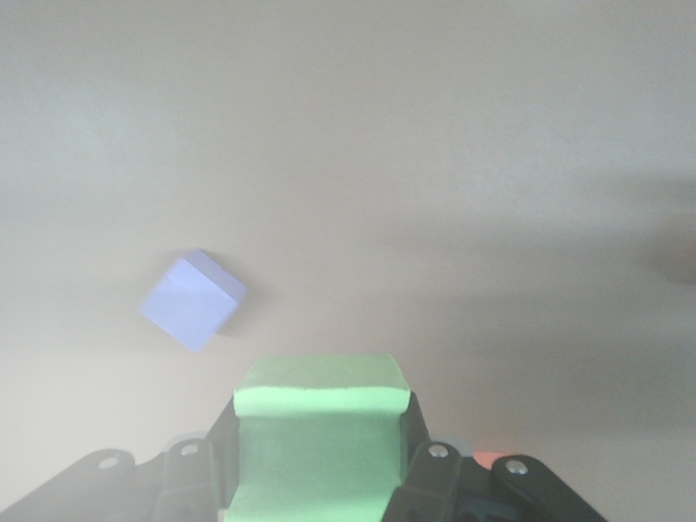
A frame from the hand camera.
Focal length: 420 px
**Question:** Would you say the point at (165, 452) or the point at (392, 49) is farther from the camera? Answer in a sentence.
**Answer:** The farther one is the point at (392, 49).

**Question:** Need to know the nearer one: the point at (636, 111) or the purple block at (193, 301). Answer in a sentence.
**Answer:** That would be the purple block at (193, 301).

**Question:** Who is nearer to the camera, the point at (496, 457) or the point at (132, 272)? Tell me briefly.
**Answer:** The point at (132, 272), by the look of it.

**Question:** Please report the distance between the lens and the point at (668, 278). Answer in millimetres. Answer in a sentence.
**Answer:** The camera is 472 millimeters from the point at (668, 278).

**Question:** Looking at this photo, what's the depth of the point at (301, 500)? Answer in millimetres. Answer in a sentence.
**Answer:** I'd estimate 129 millimeters.

